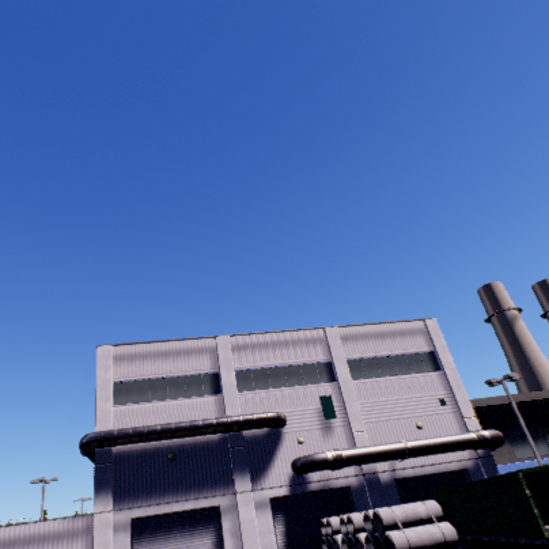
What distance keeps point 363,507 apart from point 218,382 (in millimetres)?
11522

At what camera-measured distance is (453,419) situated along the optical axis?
30.6 m

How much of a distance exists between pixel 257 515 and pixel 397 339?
15.9 metres

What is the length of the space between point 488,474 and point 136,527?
21.9 meters

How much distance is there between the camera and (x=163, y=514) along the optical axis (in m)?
23.7

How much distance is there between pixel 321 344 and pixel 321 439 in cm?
661

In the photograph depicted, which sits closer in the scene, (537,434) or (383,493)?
(383,493)

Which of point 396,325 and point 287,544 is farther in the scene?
point 396,325

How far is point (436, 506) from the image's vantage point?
16131 millimetres

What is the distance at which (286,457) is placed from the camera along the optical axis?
26855 mm

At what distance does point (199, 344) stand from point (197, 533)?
37.3ft

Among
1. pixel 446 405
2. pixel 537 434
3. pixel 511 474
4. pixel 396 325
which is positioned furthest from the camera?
pixel 537 434

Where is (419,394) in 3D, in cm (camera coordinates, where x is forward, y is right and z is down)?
(3102, 981, 857)

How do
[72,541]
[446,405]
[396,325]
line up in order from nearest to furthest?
[72,541], [446,405], [396,325]

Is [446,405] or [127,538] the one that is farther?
[446,405]

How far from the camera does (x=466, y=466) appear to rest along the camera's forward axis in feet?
95.0

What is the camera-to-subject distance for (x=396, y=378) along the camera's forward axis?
103 ft

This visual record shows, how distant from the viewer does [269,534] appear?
2438cm

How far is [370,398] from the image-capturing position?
30.1 meters

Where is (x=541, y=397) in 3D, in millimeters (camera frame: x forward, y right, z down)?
(43789, 25042, 12043)

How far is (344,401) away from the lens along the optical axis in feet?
96.5

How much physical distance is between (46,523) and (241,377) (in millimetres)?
13930

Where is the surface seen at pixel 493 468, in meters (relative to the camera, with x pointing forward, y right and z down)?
(29.08, 13.86, 12.64)
